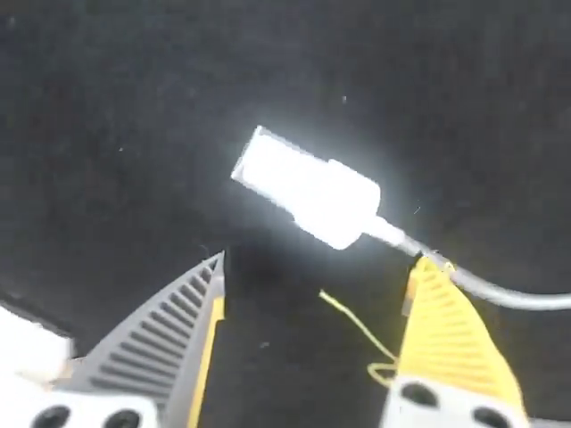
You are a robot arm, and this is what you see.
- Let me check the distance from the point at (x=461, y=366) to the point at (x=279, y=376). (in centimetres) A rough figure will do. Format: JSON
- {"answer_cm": 13}
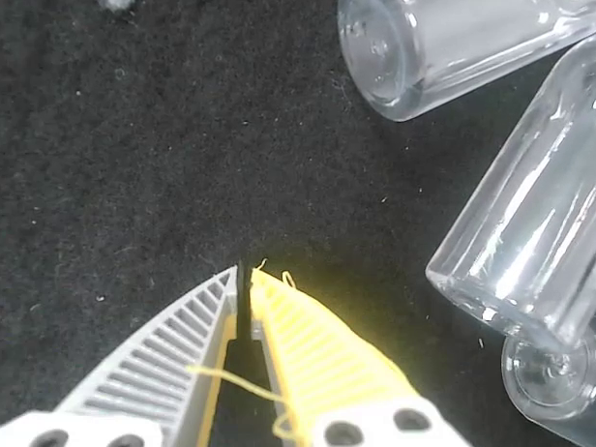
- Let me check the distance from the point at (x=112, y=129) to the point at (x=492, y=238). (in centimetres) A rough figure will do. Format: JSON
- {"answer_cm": 11}
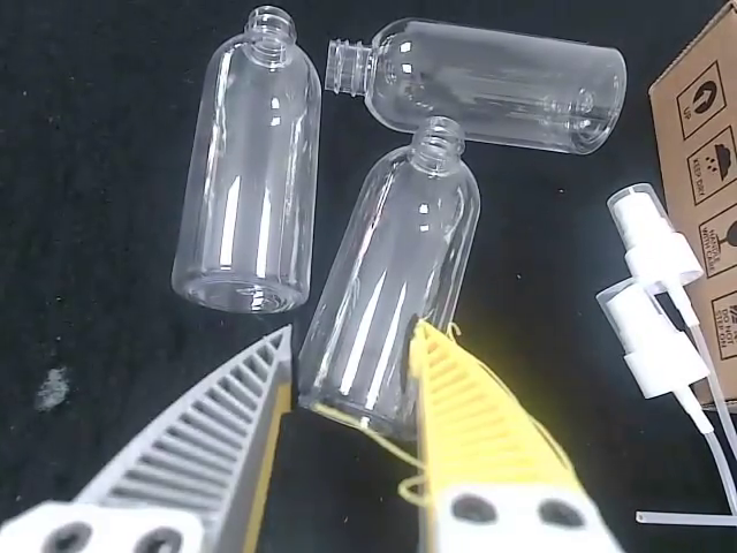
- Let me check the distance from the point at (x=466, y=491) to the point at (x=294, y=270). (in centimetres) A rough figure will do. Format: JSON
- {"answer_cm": 9}
